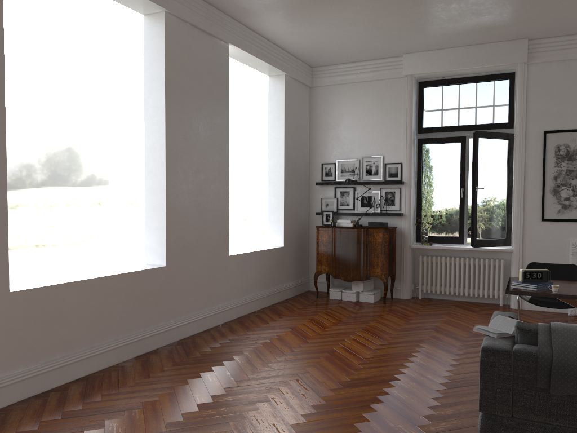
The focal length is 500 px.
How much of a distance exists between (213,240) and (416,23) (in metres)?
3.96

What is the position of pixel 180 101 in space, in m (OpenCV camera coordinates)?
(-1.23, -1.43, 5.68)

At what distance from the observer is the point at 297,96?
333 inches

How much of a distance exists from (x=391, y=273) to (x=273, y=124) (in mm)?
3076

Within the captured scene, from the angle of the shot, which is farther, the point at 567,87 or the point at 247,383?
the point at 567,87

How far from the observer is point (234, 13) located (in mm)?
6384

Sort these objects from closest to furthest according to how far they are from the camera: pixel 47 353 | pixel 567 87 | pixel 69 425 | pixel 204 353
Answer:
pixel 69 425 → pixel 47 353 → pixel 204 353 → pixel 567 87

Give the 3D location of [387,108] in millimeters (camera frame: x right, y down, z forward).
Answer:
(1650, -1983, 8337)

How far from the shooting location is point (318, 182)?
8.75 metres

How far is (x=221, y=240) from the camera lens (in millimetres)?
6505

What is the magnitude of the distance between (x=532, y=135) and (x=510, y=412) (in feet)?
17.6

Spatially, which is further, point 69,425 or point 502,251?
point 502,251

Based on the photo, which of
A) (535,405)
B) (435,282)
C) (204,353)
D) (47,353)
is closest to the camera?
(535,405)

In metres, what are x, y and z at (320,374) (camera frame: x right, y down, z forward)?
(0.30, 1.36, 4.63)

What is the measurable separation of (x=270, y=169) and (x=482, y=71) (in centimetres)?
366

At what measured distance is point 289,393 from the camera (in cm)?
415

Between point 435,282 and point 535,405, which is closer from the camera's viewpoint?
point 535,405

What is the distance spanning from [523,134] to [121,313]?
6124 mm

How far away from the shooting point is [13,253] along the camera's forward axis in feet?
62.9

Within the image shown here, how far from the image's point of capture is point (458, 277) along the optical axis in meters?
8.11

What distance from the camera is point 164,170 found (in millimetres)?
5495

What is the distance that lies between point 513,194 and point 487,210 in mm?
432

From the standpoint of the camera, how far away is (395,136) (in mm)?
8297
